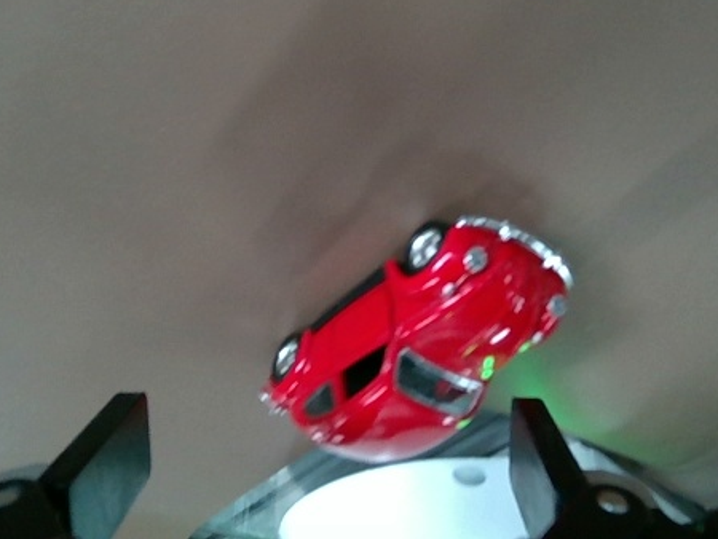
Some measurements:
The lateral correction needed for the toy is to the right.
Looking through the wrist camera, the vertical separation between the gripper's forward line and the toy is 0.9 centimeters up.
